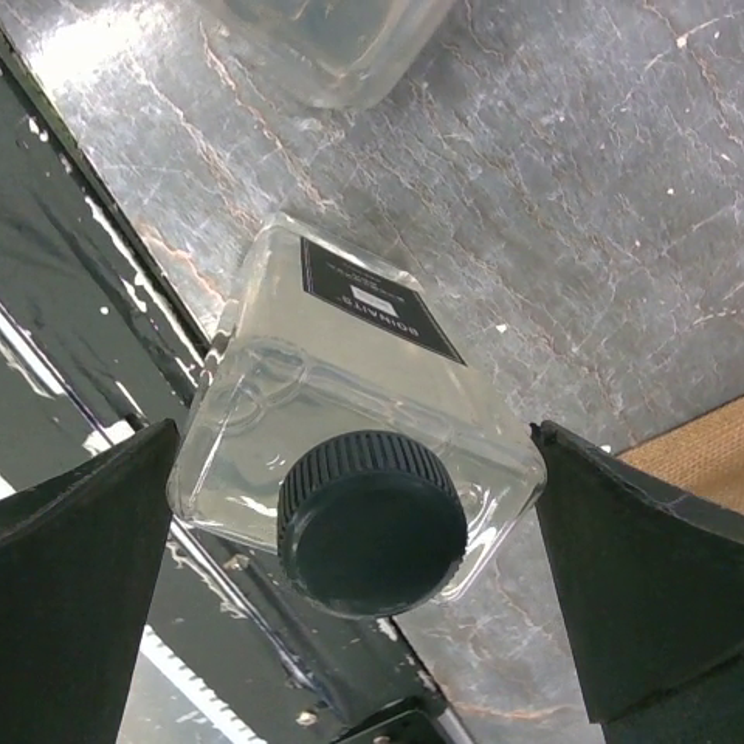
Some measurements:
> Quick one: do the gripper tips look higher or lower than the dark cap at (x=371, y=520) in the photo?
higher
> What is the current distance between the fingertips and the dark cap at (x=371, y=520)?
4.1 cm
